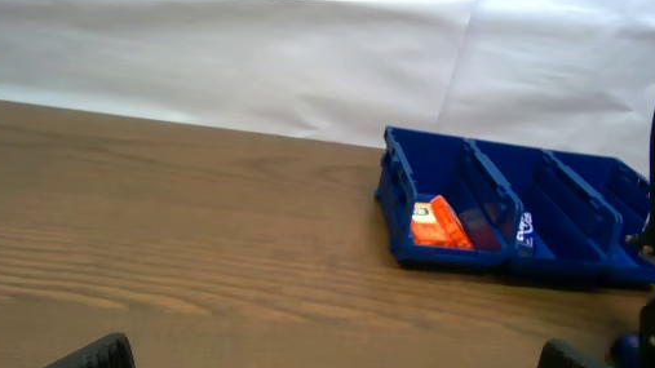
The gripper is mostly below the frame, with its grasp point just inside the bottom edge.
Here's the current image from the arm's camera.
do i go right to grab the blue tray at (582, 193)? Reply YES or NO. YES
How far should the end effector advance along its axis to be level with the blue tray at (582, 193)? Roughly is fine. about 32 centimetres
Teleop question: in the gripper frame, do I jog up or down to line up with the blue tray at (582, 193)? down
